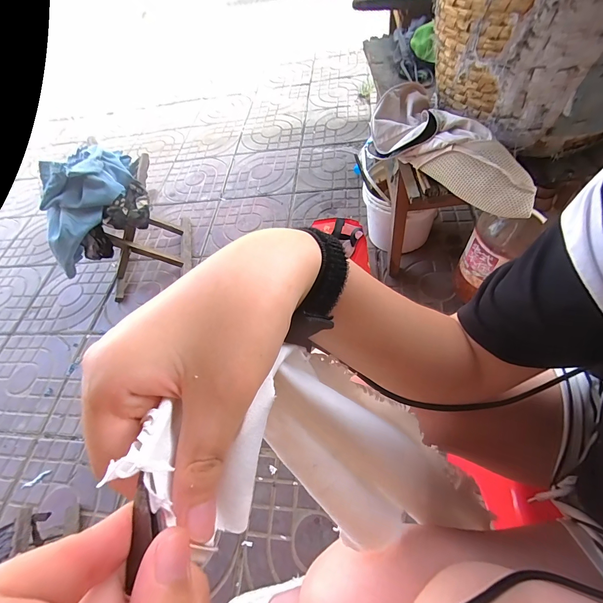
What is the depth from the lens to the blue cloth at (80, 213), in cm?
81.2
